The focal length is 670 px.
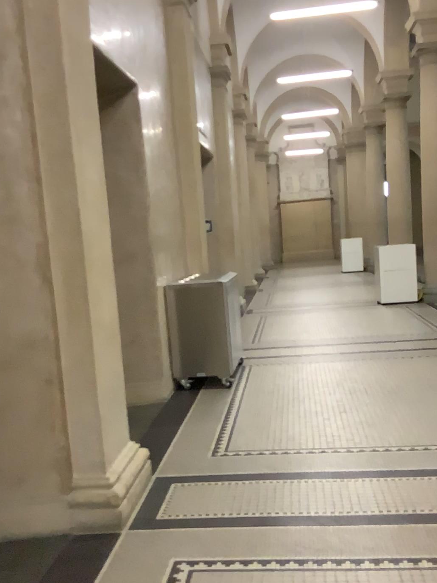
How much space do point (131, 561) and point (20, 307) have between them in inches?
51.6

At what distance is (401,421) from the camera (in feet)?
15.5

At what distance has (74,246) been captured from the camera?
10.9 feet

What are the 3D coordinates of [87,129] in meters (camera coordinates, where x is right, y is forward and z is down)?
(-0.66, 3.40, -0.82)

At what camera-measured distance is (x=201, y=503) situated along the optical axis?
11.7ft

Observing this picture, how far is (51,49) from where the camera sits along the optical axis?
3.33 m

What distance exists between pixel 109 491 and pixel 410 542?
152 cm

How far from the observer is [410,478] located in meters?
3.70

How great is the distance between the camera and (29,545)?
322 centimetres

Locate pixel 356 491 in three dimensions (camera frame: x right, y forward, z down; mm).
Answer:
(748, 3585, 1081)

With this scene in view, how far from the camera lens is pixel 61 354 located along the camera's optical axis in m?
3.34

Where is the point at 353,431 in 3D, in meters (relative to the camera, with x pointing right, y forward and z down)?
(0.93, 4.60, 0.97)

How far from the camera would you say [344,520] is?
3.25 metres

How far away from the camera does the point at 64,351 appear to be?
3347 mm
